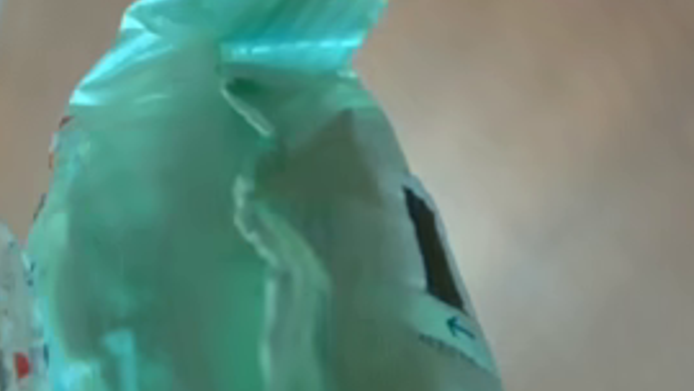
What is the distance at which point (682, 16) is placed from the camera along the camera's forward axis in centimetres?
22.9

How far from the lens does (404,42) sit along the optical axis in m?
0.264

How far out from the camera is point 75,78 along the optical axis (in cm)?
33.0

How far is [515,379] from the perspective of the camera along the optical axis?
29.0 cm

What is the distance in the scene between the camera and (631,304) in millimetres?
263

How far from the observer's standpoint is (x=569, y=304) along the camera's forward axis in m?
0.272

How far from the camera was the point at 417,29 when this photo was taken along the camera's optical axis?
0.261 meters

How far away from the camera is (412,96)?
27.0 centimetres

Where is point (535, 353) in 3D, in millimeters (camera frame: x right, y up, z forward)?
(62, -53, 283)

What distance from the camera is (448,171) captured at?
27.4 cm

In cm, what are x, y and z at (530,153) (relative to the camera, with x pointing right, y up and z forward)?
(5.4, 1.2, 26.0)

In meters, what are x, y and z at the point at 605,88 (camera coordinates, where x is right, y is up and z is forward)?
(0.070, 0.029, 0.244)
